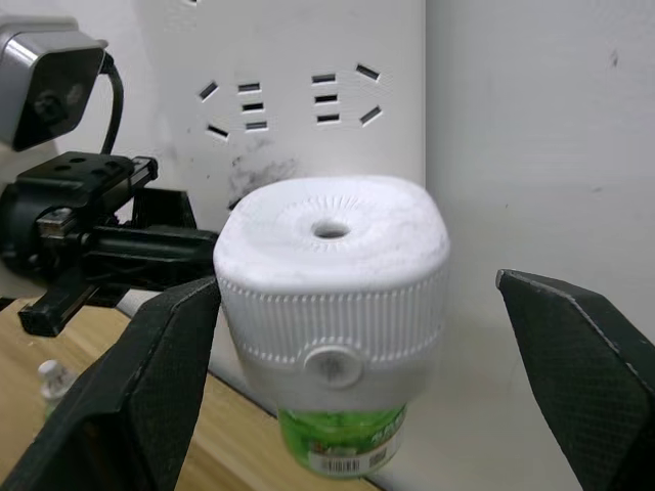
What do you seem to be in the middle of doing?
I seem to be lining up my open gripper with a ribbed white object, perhaps to grasp it.
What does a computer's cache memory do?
It keeps frequently used data close to the processor so it can be reached faster.
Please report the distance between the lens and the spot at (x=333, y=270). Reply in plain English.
Somewhere near 8.1 centimeters.
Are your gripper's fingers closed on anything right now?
No, my black fingers look open, with a white-topped object in view between them.
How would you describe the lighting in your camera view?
Fairly even indoor light, slightly dim.
